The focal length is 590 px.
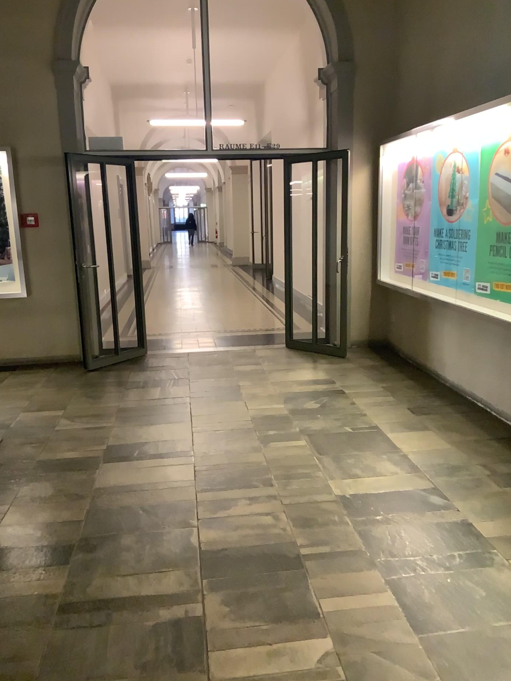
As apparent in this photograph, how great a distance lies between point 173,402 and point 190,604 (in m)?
2.62

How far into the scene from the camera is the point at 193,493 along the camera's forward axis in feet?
10.8

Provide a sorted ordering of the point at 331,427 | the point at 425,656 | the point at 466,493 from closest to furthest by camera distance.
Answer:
the point at 425,656 < the point at 466,493 < the point at 331,427

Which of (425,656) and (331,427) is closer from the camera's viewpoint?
(425,656)

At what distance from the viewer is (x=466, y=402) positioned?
465 cm

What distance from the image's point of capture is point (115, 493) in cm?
330

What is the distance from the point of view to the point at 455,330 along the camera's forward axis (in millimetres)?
4819

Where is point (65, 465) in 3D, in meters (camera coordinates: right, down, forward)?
(-1.18, 0.78, 3.67)

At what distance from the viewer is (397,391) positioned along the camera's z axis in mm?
4974

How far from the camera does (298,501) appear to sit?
10.4 ft

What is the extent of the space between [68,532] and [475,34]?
428cm

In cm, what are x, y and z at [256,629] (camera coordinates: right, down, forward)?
(0, 107, 220)

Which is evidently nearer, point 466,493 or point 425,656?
point 425,656

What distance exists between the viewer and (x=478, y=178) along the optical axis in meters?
4.31

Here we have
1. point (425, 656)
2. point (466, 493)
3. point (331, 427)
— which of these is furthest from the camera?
point (331, 427)

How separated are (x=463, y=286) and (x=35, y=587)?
363 cm

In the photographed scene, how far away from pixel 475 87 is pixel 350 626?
3791 millimetres

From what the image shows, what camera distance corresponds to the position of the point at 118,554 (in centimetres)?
270

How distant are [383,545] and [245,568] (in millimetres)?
653

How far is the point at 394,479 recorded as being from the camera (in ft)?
11.1

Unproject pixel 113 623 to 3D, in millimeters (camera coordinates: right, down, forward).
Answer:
(-543, 1077, 2253)

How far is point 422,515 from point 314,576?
766 mm
